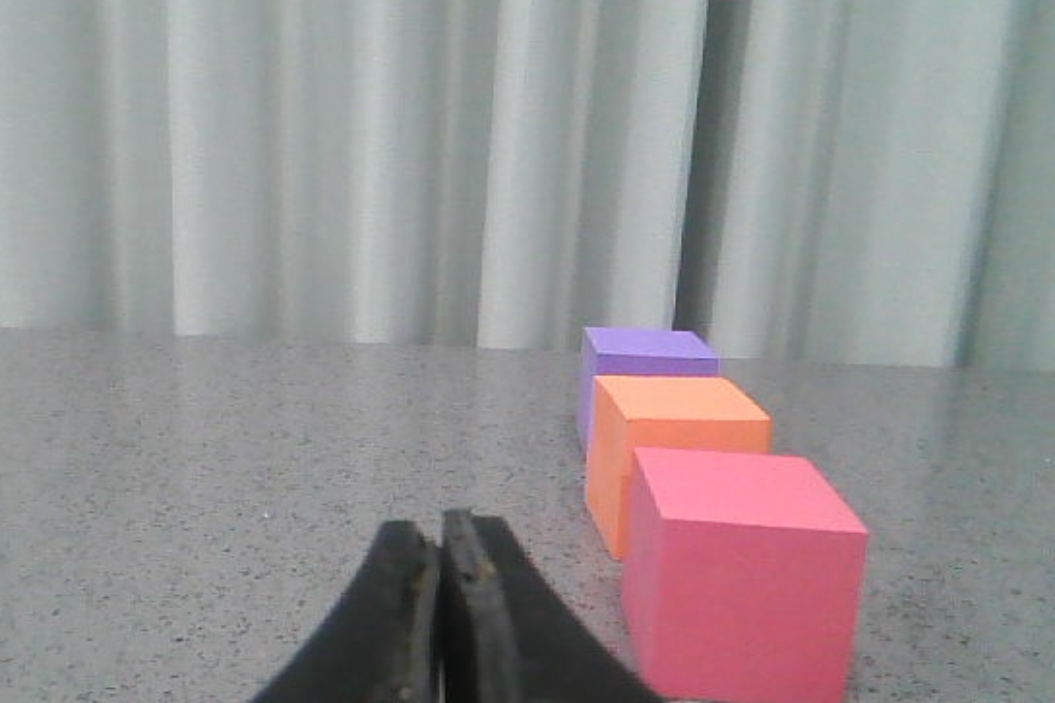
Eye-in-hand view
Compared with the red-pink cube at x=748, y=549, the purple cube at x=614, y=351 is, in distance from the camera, farther.
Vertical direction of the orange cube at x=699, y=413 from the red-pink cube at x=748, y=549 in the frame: up
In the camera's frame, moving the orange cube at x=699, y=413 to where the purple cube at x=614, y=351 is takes 1.5cm left, 2.6cm up and 10.1cm forward.
